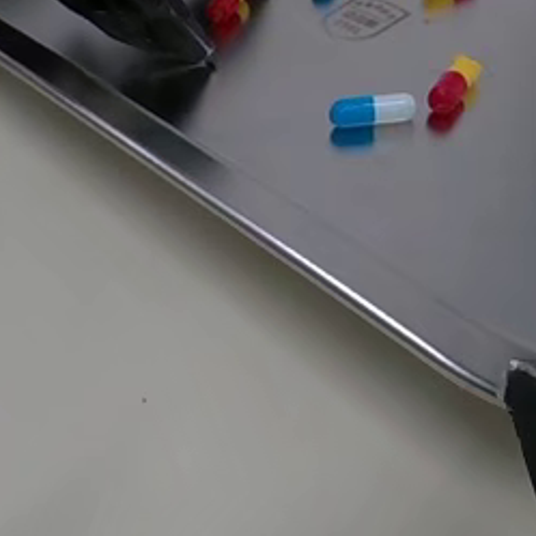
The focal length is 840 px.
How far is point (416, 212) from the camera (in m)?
0.199
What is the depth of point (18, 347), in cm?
19.5
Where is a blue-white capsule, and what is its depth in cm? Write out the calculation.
Pixel: (356, 113)
Edge pixels: (330, 113), (416, 108)
Apparent size = √((416 − 330)² + (113 − 108)²) = 86 px
True size ≈ 2.2 cm
Depth = focal length × true size / apparent size = 840 × 2.2 / 86 = 21.5 cm
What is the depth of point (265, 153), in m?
0.222
